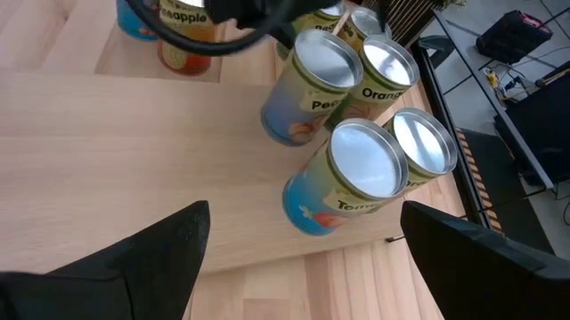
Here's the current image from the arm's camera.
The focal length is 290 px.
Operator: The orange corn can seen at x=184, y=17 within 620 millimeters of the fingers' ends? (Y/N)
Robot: Y
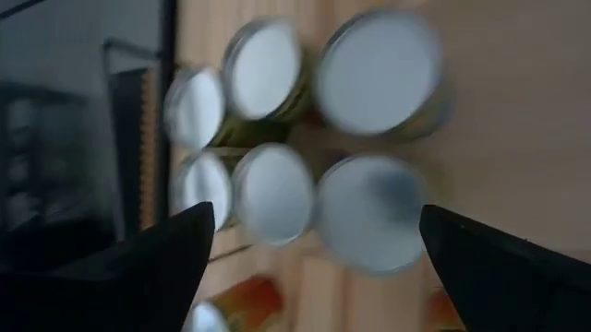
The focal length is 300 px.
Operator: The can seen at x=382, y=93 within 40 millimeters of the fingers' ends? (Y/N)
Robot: N
